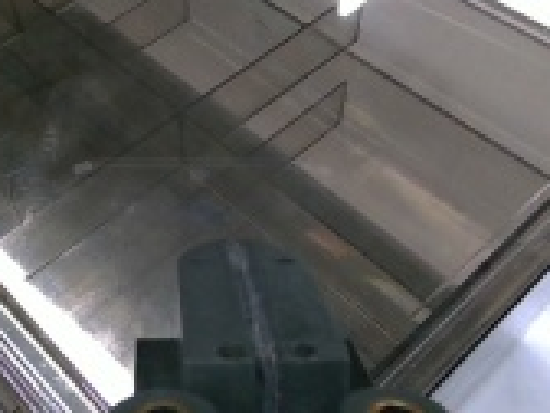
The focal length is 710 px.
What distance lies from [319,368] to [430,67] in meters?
0.127

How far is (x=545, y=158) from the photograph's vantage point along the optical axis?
179mm

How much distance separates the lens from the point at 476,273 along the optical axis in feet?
0.411

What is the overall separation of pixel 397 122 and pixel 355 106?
0.047ft

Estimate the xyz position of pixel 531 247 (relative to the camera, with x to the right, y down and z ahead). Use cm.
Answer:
(4.4, 0.7, 13.0)

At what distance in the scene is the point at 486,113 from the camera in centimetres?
18.4

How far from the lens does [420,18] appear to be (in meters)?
0.186

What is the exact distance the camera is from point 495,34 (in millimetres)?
173

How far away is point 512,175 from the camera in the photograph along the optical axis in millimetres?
189

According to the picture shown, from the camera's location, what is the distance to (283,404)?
0.079 m

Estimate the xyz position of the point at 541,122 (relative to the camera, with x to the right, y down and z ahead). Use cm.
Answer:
(6.0, -1.9, 17.4)

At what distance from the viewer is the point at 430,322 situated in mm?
119

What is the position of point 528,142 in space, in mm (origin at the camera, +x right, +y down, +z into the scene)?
(59, -15, 179)

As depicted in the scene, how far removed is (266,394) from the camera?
79 millimetres
